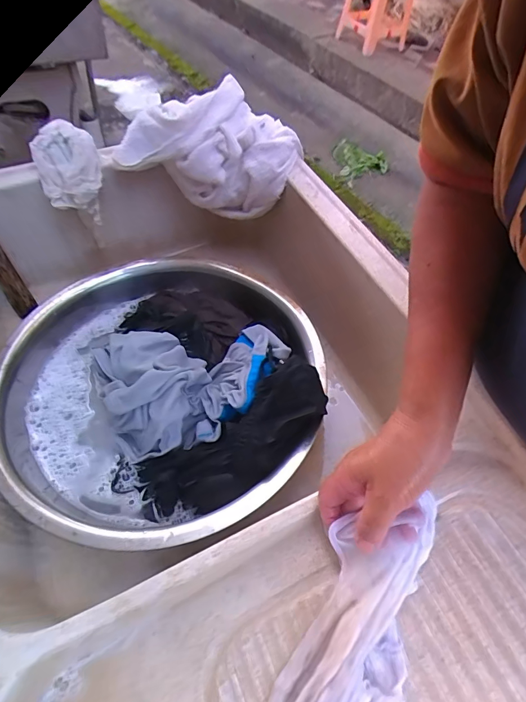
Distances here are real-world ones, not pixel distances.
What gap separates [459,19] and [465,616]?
0.43 m

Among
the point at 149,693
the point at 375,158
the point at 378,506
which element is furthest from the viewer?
the point at 375,158

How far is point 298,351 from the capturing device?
56.5 cm

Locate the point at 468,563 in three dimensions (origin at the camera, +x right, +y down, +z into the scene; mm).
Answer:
(179, 185, 344)

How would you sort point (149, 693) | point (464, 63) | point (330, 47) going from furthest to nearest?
point (330, 47) > point (149, 693) > point (464, 63)

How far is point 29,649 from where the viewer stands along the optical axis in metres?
0.31

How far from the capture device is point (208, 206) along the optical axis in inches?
24.16

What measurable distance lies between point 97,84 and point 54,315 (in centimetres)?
183.7

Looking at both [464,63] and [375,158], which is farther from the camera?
[375,158]

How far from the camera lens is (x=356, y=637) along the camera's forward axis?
12.18 inches

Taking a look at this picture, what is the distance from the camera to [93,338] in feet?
1.91

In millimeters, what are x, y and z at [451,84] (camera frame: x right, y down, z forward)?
(119, -168, 250)

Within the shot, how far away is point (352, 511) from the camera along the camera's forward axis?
0.35 m

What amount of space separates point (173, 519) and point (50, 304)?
32.8 centimetres

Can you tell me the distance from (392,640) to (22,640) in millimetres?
297

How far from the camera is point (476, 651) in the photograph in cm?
31.7

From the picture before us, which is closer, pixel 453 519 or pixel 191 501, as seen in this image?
pixel 453 519

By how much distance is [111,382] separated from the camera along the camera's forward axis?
511mm

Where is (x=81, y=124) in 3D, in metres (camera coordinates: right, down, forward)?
(-0.621, -0.776, 1.356)

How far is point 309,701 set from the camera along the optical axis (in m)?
0.30

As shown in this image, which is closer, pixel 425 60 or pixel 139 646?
pixel 139 646

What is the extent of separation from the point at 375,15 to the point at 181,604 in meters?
2.71

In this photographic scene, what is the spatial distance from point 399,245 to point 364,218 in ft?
0.68
